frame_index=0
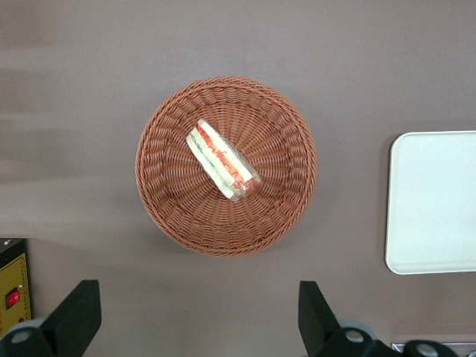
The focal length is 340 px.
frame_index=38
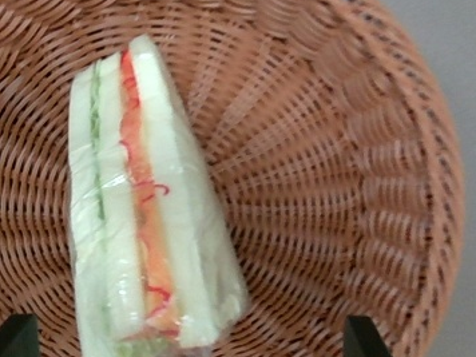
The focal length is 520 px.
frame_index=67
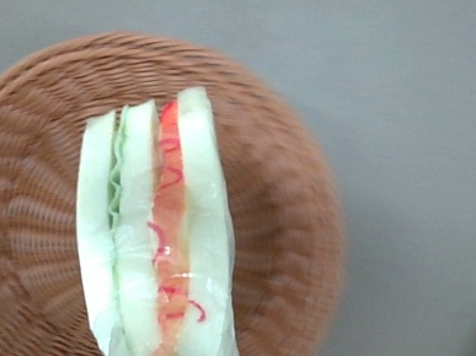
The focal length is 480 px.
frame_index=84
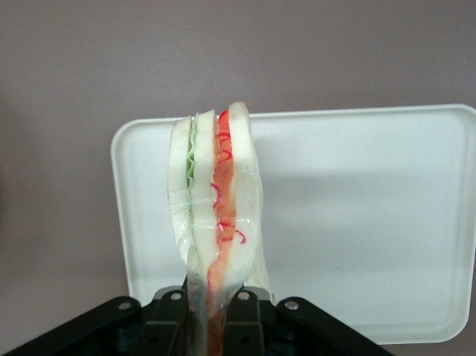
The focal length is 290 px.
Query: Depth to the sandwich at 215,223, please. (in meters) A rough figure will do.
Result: It's about 0.13 metres away.
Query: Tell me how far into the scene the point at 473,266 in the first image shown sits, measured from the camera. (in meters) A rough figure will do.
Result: Around 0.66 metres.
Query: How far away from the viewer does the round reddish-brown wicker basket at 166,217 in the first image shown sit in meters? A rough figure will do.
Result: 0.57 metres.
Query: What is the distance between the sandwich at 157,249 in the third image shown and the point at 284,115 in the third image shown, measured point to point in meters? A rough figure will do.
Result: Just about 0.18 metres.
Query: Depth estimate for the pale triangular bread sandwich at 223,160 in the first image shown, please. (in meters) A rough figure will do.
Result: About 0.50 metres from the camera.
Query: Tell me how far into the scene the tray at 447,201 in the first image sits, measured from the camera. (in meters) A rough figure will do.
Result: 0.63 metres from the camera.
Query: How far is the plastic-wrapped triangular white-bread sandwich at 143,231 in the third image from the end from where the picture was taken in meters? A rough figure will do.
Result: That's 0.19 metres.
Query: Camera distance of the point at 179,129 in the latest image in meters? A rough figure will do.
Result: Estimated at 0.15 metres.
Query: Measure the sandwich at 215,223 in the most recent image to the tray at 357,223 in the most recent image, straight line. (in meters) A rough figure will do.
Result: Just about 0.23 metres.
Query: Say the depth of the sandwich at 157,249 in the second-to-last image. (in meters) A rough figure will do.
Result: 0.15 metres from the camera.
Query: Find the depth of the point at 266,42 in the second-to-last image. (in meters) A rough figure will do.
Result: Looks like 0.36 metres.
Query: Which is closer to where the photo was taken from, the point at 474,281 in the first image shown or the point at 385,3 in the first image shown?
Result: The point at 385,3 in the first image shown.
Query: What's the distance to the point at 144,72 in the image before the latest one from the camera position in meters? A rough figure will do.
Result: I'd say 0.33 metres.
